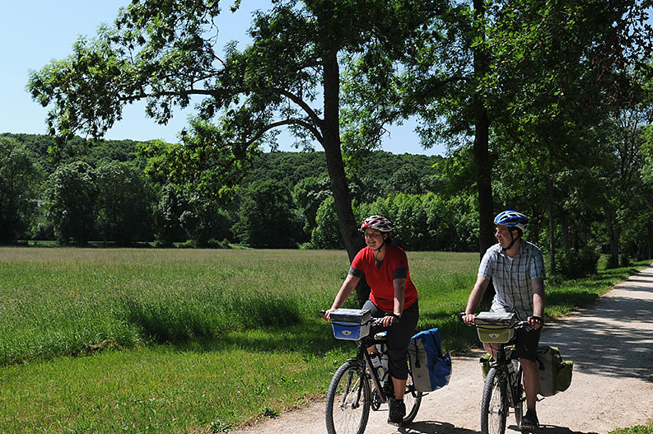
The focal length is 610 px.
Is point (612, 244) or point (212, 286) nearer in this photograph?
point (212, 286)

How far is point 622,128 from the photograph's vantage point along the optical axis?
123 feet

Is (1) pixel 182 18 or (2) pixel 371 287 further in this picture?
(1) pixel 182 18

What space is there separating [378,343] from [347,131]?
1378 cm

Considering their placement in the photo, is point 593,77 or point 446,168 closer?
point 593,77

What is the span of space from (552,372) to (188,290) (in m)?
13.6

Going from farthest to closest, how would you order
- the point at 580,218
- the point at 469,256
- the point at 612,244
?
1. the point at 469,256
2. the point at 612,244
3. the point at 580,218

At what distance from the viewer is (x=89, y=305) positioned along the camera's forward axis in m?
13.6

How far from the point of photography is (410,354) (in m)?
6.05

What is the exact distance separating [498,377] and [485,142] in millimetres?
13102

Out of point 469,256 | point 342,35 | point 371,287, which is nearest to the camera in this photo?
point 371,287

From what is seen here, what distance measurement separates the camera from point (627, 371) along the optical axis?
901 cm

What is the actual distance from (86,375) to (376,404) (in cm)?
533

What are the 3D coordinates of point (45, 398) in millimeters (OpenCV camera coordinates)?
(-3559, 2297, 7891)

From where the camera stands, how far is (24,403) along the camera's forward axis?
7656 mm

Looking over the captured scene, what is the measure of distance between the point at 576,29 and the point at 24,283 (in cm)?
1853

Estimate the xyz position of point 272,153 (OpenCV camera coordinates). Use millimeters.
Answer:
(-1522, -1779, 17258)

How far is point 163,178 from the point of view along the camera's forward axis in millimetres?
17222

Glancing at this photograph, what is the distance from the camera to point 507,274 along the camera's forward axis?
563 cm

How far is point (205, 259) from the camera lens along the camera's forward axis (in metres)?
46.6

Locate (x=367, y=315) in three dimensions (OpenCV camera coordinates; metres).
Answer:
(0.37, 0.87, 5.44)

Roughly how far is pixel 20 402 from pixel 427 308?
12197mm

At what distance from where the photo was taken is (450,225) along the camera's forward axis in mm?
23077
